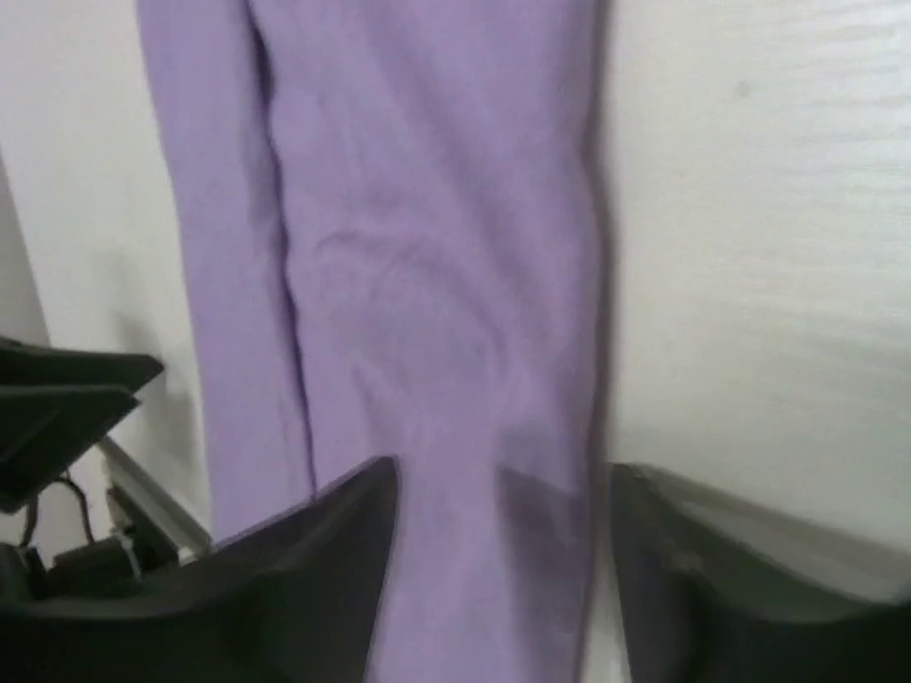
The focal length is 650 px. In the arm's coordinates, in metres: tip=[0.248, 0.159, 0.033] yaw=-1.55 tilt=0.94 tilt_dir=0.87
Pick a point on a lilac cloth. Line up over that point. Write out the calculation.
Lilac cloth: pixel (375, 155)
Going straight down, the gripper lands at: (567, 452)
Offset right in the picture: about -0.074 m
Offset up in the picture: about 0.073 m
Picture right, in the arm's axes = (cos(yaw), sin(yaw)) = (cos(-1.55), sin(-1.55)) = (0.021, -1.000)
Picture up, in the arm's axes = (-sin(yaw), cos(yaw)) = (1.000, 0.021)
Move = offset right * picture right + offset up * picture up = -0.074 * (0.021, -1.000) + 0.073 * (1.000, 0.021) = (0.071, 0.076) m
Goal = tip + move = (0.248, 0.159) + (0.071, 0.076) = (0.319, 0.235) m
Length of the move = sqrt(0.071^2 + 0.076^2) = 0.104 m
Already lined up (within 0.02 m)? 0.104 >= 0.02, so no
